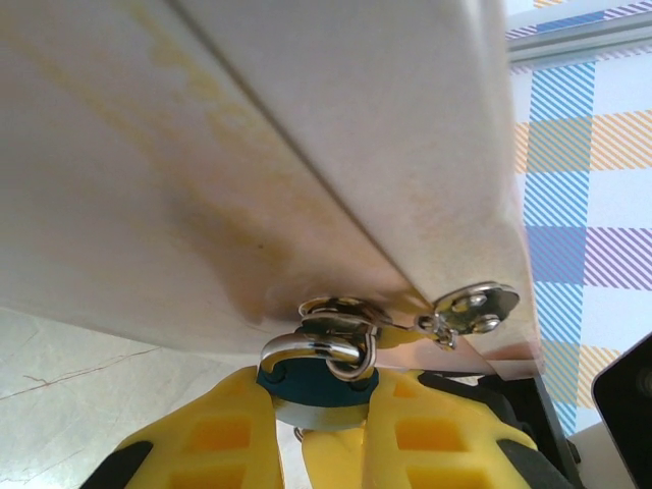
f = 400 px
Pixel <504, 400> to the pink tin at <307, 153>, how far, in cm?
12.8
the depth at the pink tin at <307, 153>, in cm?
4.9
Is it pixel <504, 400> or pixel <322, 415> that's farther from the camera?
pixel <504, 400>
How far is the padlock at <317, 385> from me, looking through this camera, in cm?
8.2
